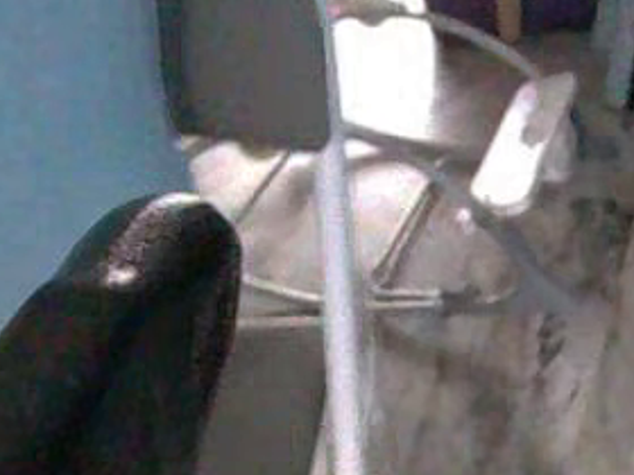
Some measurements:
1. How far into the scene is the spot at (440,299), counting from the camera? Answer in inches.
About 47.3in
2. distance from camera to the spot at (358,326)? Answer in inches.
About 22.2in
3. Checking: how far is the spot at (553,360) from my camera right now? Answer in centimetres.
About 111.9cm
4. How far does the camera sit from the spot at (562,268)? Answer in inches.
About 49.2in
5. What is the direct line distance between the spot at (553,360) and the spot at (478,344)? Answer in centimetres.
About 9.8cm
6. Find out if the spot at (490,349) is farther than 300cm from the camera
No
